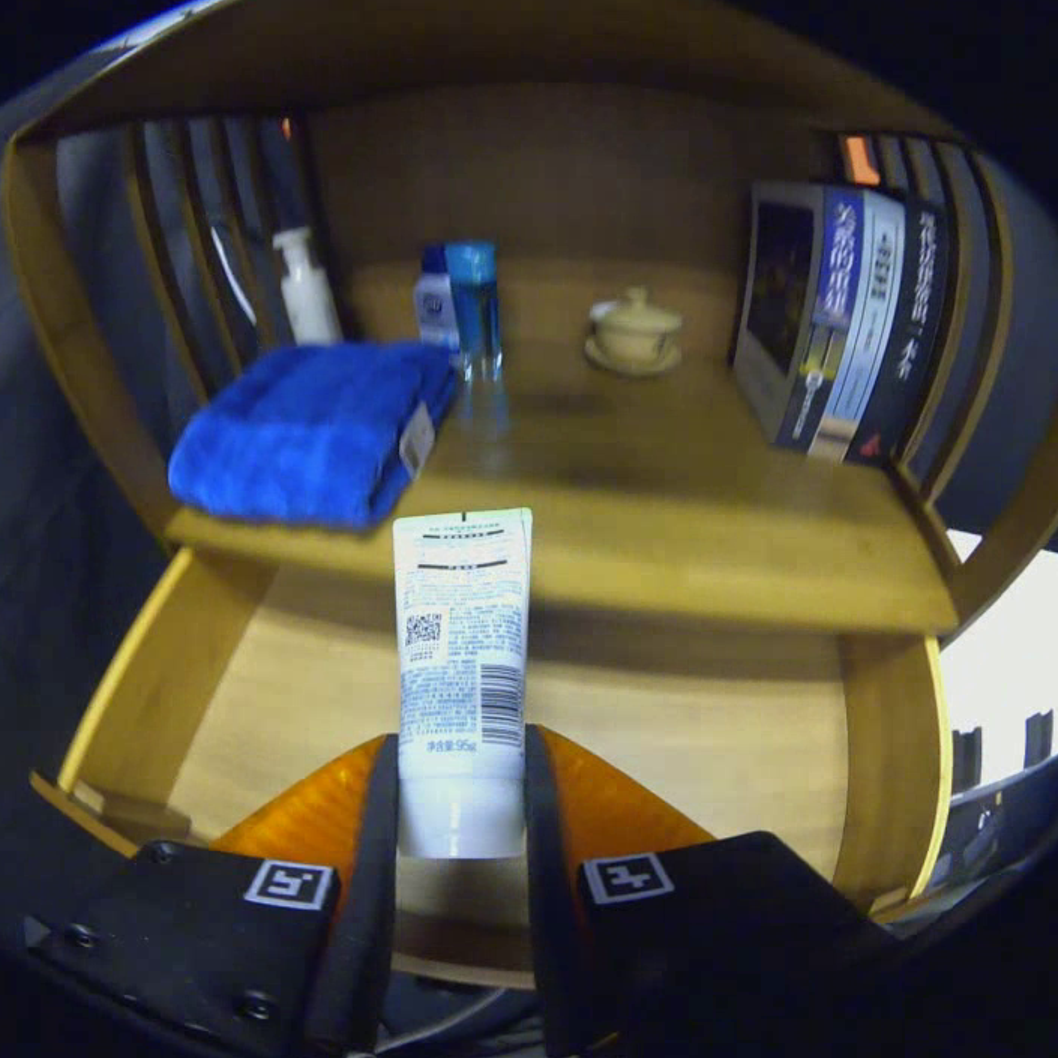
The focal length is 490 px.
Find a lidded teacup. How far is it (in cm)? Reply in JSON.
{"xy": [634, 332], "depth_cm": 36.0}
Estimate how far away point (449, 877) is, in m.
0.228
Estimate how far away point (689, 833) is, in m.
0.075
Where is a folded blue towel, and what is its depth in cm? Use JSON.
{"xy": [306, 429], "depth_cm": 28.4}
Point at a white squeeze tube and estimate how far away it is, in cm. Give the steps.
Location: (462, 677)
Endpoints: (399, 684), (524, 684)
Size in the image = 524 - 399 = 125 px
Real size ~ 3.5 cm
Distance from the camera = focal length * real size / size in the image = 490 * 3.5 / 125 = 13.7 cm
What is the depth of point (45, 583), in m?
0.599
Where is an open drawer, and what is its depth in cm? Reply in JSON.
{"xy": [269, 692], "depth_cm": 32.0}
